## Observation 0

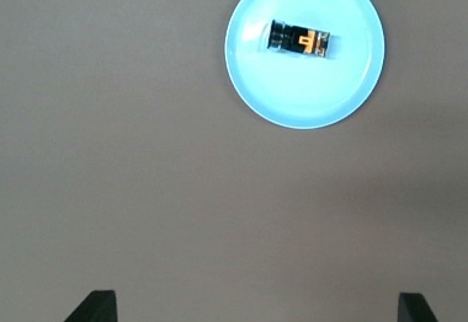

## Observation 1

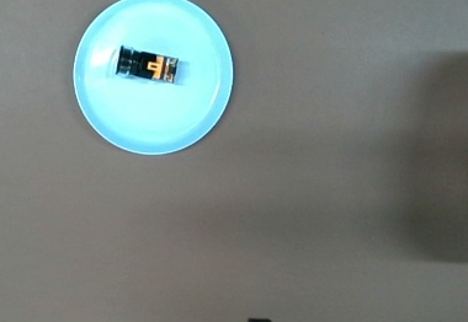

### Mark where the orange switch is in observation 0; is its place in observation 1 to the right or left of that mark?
Left.

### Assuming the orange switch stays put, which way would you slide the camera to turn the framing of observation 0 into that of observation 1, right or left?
Right.

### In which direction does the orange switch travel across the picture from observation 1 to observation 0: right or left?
Right.

